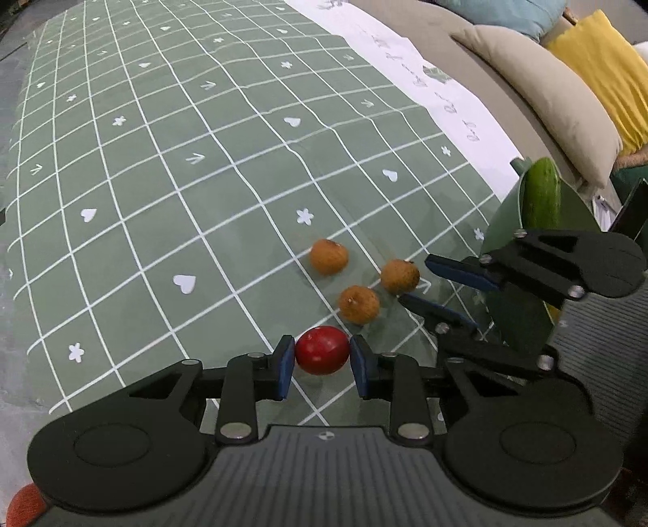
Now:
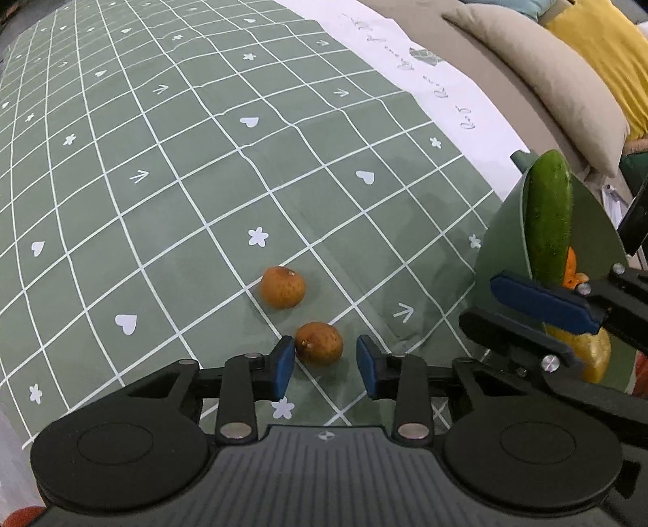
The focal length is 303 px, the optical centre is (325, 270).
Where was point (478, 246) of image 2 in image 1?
[482, 238]
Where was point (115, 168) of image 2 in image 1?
[170, 150]
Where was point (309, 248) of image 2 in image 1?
[347, 229]
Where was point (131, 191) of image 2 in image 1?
[187, 170]
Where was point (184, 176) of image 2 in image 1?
[238, 162]
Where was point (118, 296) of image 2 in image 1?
[176, 259]
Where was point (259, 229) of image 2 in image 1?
[306, 210]
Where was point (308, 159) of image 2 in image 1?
[343, 156]
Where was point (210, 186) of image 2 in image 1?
[262, 172]
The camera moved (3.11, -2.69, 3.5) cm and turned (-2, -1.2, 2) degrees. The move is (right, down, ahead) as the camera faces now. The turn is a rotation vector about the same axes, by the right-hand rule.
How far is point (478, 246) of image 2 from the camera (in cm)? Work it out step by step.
Same point in image 1: (482, 238)
Lens distortion: too large to triangulate
Depth ~ 23.4 cm
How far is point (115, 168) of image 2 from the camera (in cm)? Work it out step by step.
Same point in image 1: (170, 150)
Lens distortion: too large to triangulate
Depth ~ 18.2 cm
